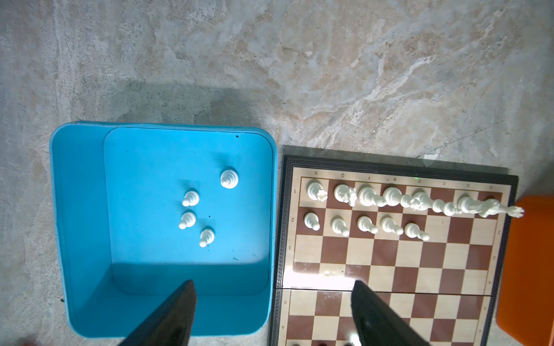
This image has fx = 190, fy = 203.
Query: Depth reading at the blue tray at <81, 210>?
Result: approx. 18.3cm
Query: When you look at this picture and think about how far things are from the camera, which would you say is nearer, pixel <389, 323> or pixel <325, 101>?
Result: pixel <389, 323>
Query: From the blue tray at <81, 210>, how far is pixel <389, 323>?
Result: approx. 25.0cm
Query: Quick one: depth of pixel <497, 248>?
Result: approx. 24.2cm
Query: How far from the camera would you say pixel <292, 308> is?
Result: approx. 23.1cm
